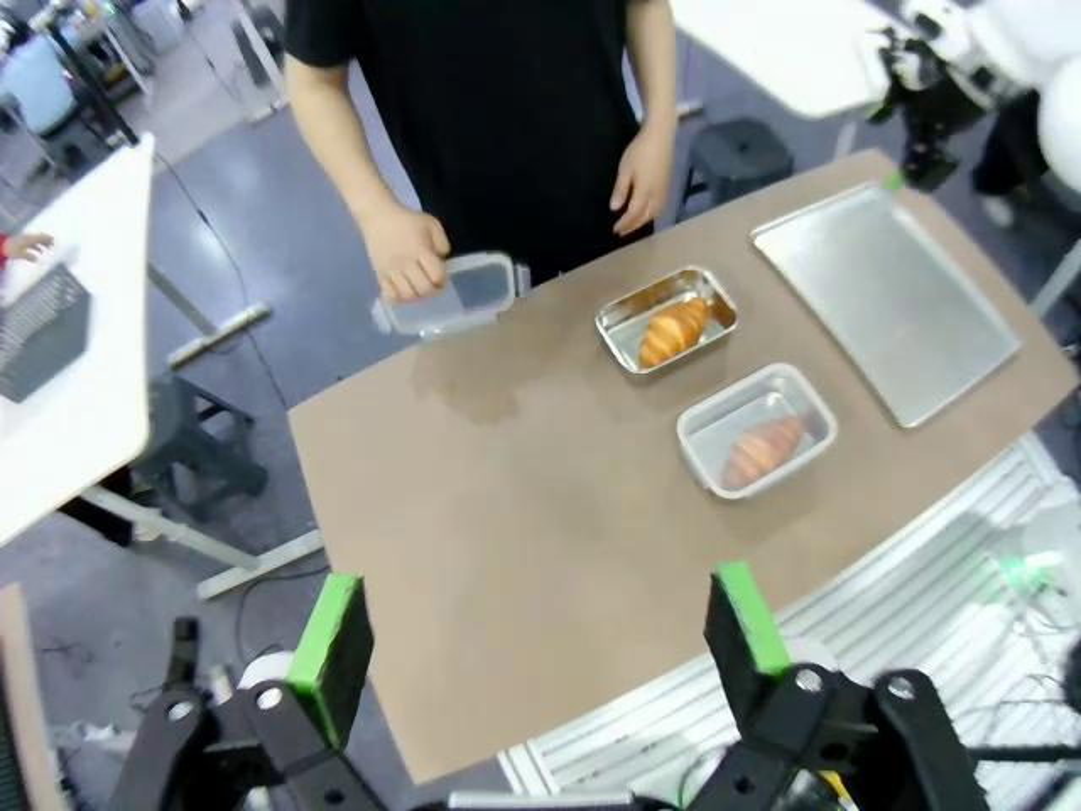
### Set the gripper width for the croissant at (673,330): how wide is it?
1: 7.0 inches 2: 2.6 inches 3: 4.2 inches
2: 2.6 inches

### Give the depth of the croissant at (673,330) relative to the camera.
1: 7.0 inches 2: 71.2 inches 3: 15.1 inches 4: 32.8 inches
4: 32.8 inches

